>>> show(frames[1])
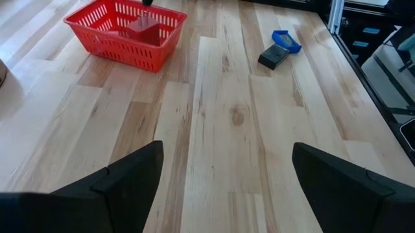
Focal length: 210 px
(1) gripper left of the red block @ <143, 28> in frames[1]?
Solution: No
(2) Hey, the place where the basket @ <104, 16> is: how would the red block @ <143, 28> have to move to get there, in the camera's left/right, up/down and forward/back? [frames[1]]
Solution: 8.6cm to the left, 4.4cm up and 5.4cm forward
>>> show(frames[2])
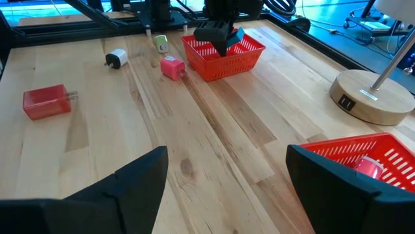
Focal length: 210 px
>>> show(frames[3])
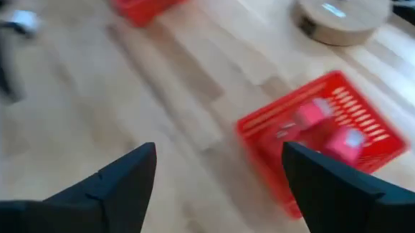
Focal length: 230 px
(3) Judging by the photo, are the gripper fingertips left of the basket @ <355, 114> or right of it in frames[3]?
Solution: Left
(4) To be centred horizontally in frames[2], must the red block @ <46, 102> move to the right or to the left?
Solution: Right
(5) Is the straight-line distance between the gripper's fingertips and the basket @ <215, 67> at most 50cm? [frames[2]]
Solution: Yes
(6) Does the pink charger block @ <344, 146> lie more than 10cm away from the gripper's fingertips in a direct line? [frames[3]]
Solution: Yes
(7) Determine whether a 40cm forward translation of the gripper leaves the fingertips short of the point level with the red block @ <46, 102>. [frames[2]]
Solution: No
